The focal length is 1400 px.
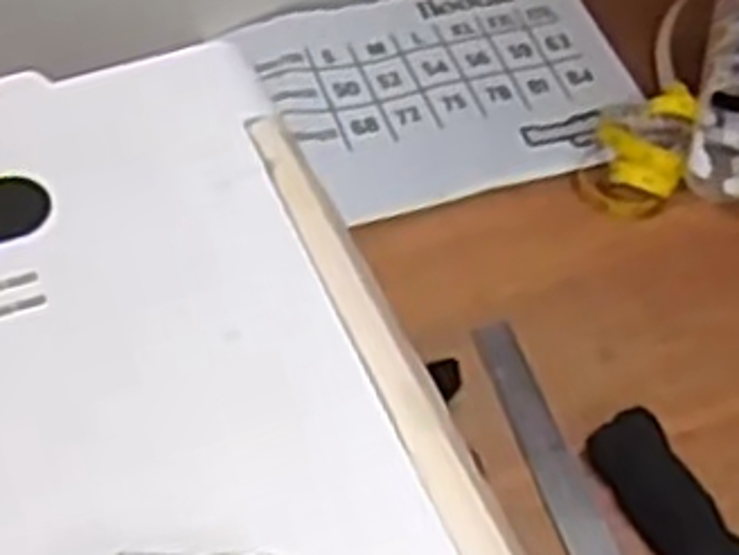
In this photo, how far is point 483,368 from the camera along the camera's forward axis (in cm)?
89.0

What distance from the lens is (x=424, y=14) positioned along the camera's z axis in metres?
1.104

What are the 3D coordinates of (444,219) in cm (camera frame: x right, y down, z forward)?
(5.2, -4.0, 98.4)

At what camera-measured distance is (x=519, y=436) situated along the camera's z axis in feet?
2.851

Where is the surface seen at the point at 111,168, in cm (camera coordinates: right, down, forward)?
(-13.9, -5.9, 75.0)

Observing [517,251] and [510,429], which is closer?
[510,429]

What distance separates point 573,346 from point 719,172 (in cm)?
18.9

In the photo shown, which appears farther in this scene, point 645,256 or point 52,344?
point 645,256

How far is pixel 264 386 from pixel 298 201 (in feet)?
0.376

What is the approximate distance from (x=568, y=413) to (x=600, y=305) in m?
0.082

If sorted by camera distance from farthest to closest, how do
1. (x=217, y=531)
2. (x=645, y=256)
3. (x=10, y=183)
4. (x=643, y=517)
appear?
(x=645, y=256) → (x=643, y=517) → (x=10, y=183) → (x=217, y=531)

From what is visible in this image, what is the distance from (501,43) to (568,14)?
0.064m

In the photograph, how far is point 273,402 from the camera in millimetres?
683

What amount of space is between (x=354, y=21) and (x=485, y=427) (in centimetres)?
37.8

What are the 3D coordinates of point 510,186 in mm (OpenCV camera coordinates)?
(100, -65, 1004)

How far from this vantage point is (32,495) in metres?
0.664

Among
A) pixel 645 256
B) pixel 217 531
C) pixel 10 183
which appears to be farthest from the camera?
pixel 645 256

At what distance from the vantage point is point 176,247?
0.722 metres

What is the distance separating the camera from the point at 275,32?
1.080m

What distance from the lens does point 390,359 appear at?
0.693m

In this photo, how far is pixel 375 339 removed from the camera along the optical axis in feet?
2.285

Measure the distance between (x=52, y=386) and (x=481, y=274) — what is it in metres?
0.348

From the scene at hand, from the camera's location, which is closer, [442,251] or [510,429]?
[510,429]
